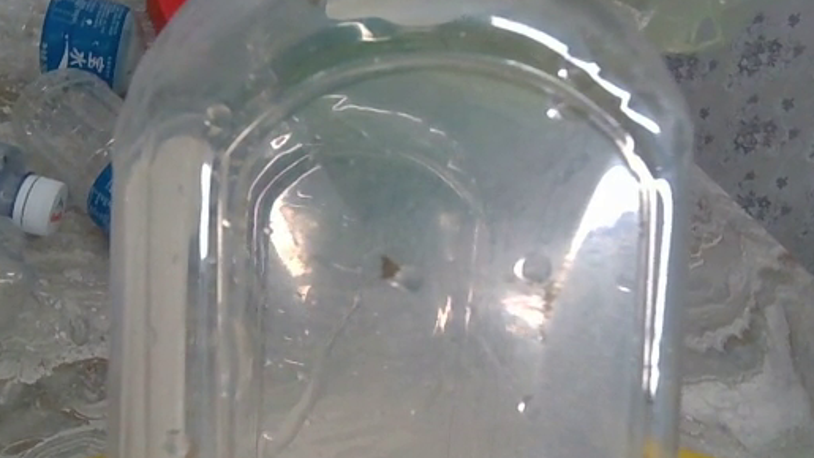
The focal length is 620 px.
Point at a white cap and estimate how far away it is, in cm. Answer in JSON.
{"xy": [40, 204], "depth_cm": 32.8}
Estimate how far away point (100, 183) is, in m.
0.337
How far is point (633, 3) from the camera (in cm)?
21.5
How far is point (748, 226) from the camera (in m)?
0.633
